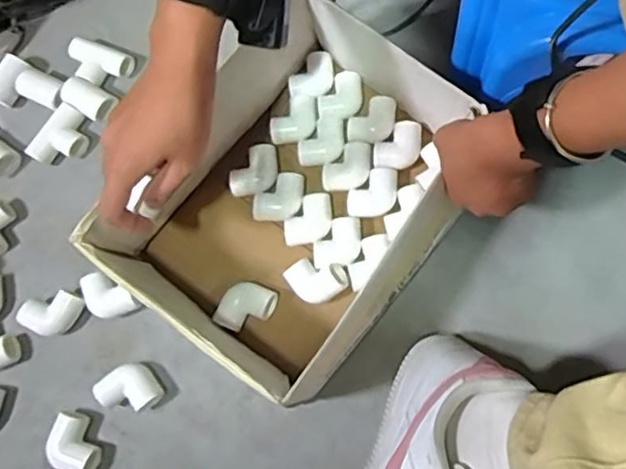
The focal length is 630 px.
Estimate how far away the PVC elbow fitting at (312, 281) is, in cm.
57.4
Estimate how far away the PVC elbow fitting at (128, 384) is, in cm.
55.5
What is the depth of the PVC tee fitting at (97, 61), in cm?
65.8
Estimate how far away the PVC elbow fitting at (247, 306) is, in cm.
57.5
